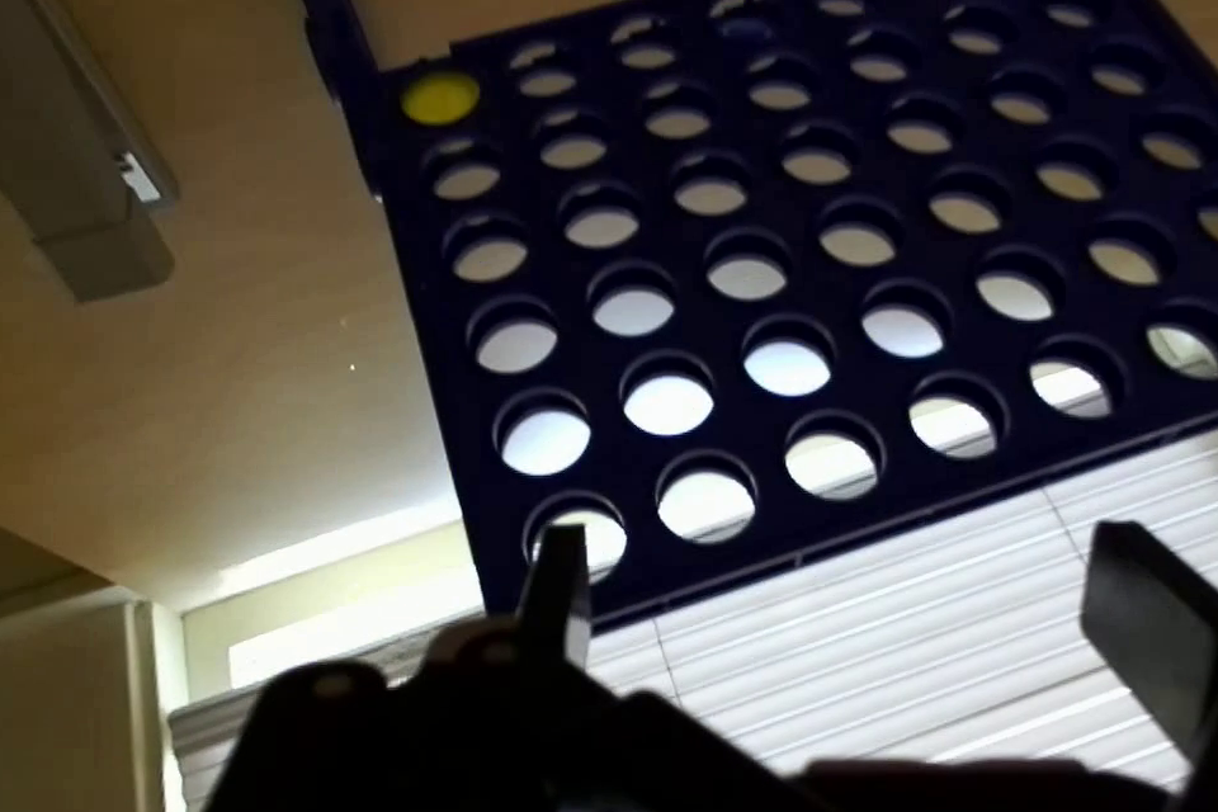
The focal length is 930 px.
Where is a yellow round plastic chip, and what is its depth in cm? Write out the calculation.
Location: (442, 98)
Edge pixels: (401, 98), (478, 98)
Size in pixels = 478 - 401 = 77 px
Physical size: about 2.6 cm
Distance = focal length * physical size / size in pixels = 930 * 2.6 / 77 = 31.4 cm
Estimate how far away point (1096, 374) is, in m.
0.25
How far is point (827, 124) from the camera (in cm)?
28.8
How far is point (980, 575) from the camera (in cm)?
70.8
